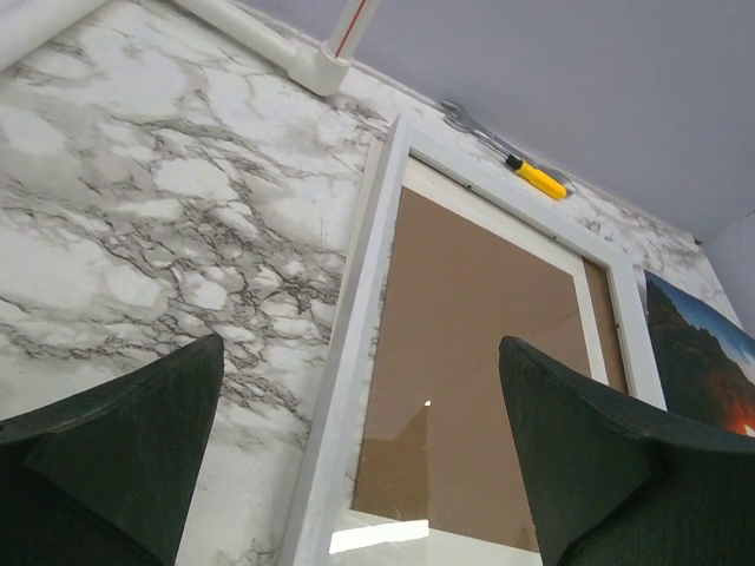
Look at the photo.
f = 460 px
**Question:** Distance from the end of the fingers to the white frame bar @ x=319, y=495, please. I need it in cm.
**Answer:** That's about 16.2 cm.

